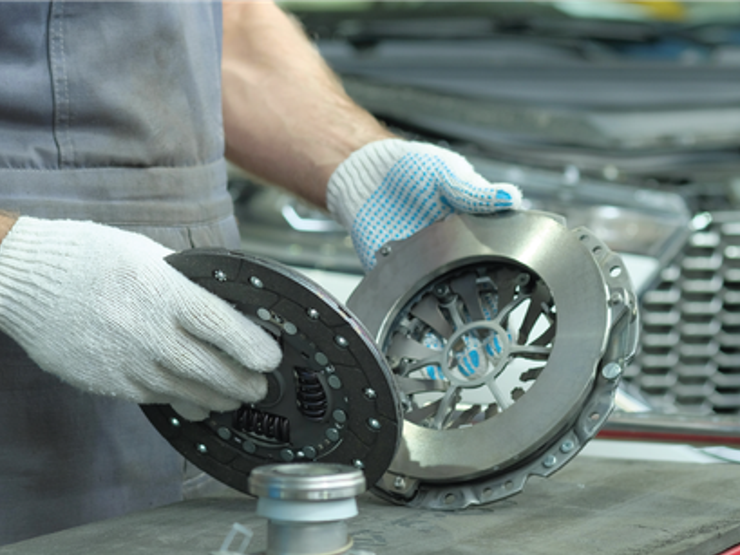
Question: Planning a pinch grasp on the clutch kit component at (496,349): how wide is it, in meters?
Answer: about 0.23 metres

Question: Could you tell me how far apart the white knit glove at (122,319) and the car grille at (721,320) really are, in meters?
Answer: about 1.03 metres

